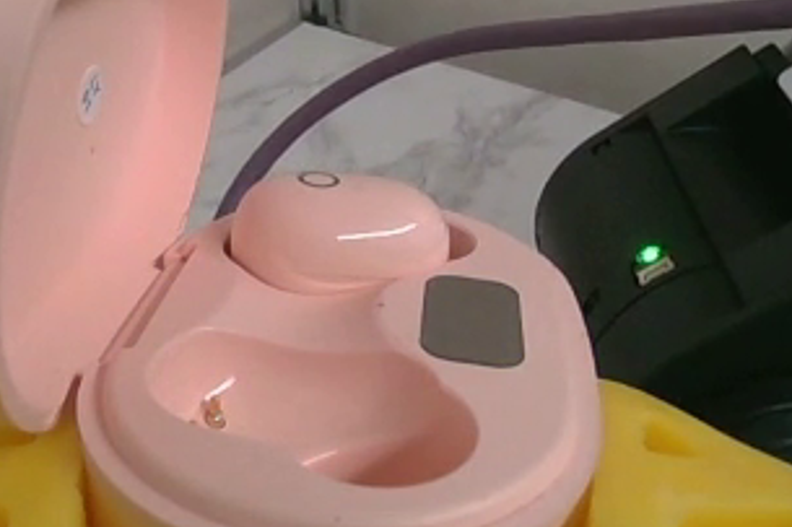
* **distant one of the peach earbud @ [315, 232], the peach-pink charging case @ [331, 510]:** peach earbud
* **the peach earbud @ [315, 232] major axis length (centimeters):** 2.1
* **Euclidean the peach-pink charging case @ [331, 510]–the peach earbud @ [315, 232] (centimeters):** 3.6
